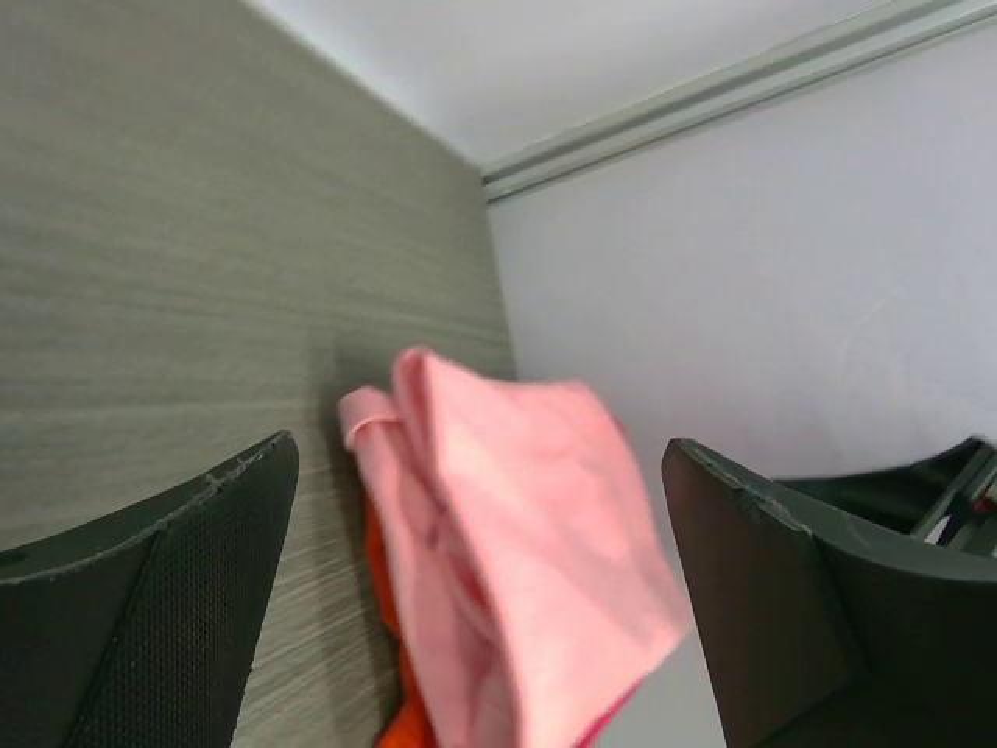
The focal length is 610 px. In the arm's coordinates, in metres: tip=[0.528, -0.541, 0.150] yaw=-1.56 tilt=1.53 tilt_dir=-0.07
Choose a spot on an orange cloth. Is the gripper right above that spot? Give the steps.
Orange cloth: at (410, 716)
Where the gripper would land: (158, 534)
Gap right in the image ≈ 0.138 m
Gap up in the image ≈ -0.040 m
Image right, in the arm's axes = (cos(yaw), sin(yaw)) = (cos(-1.56), sin(-1.56)) = (0.011, -1.000)
Image up, in the arm's axes = (-sin(yaw), cos(yaw)) = (1.000, 0.011)
Move = gap right × image right + gap up × image up = 0.138 × (0.011, -1.000) + (-0.040) × (1.000, 0.011) = (-0.038, -0.138) m
Goal = tip + move = (0.528, -0.541) + (-0.038, -0.138) = (0.490, -0.679) m
Distance to move = √((-0.038)² + (-0.138)²) = 0.143 m
Lined up (within 0.02 m)? 0.143 ≥ 0.02, so no
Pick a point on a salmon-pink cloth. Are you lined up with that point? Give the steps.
Salmon-pink cloth: at (541, 600)
Where the gripper would land: (158, 534)
Gap right in the image ≈ 0.133 m
Gap up in the image ≈ 0.001 m
Image right, in the arm's axes = (cos(yaw), sin(yaw)) = (cos(-1.56), sin(-1.56)) = (0.011, -1.000)
Image up, in the arm's axes = (-sin(yaw), cos(yaw)) = (1.000, 0.011)
Move = gap right × image right + gap up × image up = 0.133 × (0.011, -1.000) + 0.001 × (1.000, 0.011) = (0.002, -0.133) m
Goal = tip + move = (0.528, -0.541) + (0.002, -0.133) = (0.530, -0.674) m
Distance to move = √(0.002² + (-0.133)²) = 0.133 m
Lined up (within 0.02 m)? 0.133 ≥ 0.02, so no
